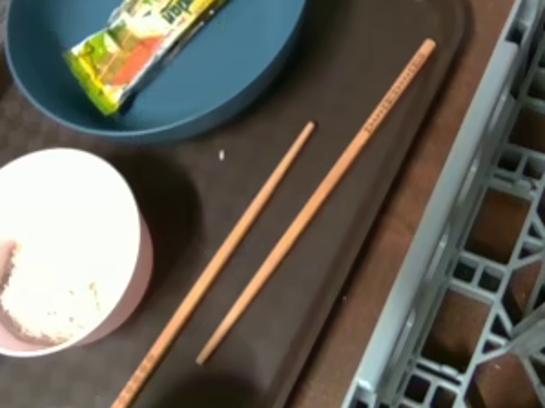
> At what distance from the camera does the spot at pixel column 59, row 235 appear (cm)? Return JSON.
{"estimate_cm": 36.8}
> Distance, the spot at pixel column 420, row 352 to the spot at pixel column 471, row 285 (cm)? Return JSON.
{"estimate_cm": 4.4}
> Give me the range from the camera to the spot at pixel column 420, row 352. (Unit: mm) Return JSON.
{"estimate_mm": 300}
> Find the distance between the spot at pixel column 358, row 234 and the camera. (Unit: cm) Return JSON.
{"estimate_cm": 33.8}
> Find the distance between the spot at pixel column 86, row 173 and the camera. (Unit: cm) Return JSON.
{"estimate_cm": 34.8}
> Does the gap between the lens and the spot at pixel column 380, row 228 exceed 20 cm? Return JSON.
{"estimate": true}
